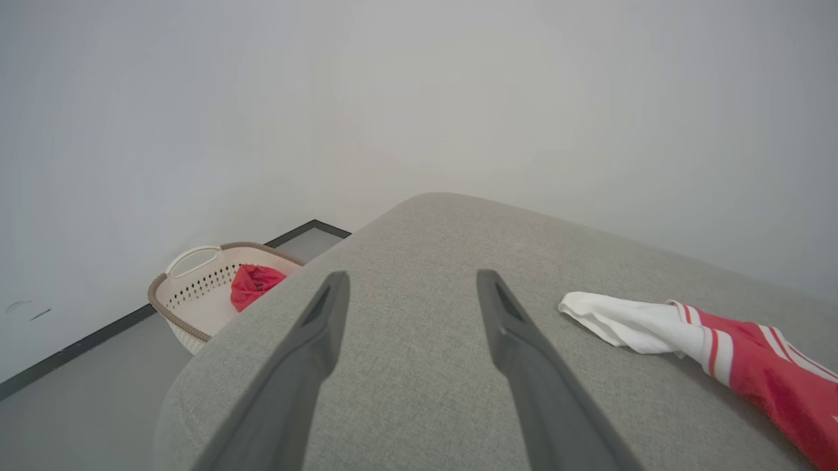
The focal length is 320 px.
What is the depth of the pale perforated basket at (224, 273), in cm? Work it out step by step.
Actual size ≈ 24.0 cm
Endpoints: (167, 321), (260, 244)
Apparent size = √((260 - 167)² + (321 - 244)²) = 121 px
Distance from the camera = focal length × actual size / apparent size = 320 × 24.0 / 121 = 63.5 cm
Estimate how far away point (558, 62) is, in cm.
61.6
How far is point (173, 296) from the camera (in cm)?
60.2
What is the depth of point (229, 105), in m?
0.720
